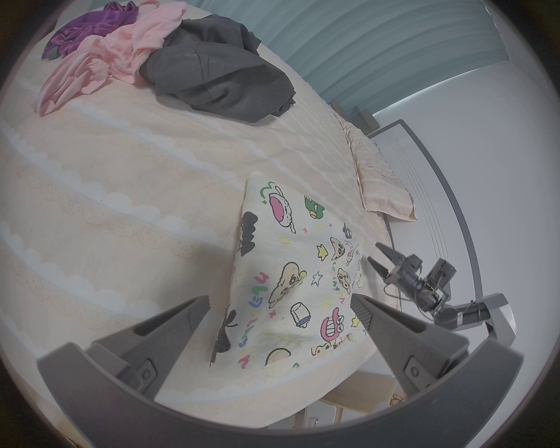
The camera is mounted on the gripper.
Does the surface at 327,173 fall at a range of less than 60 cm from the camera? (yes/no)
yes
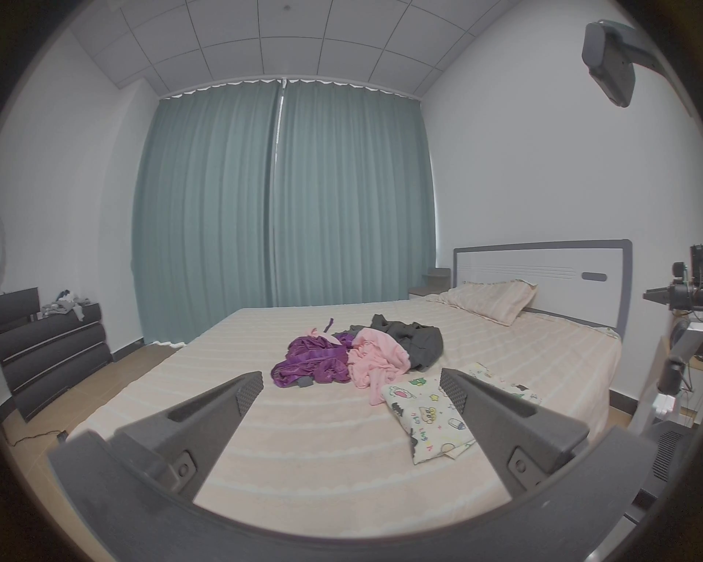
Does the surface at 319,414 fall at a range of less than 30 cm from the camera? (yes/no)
no
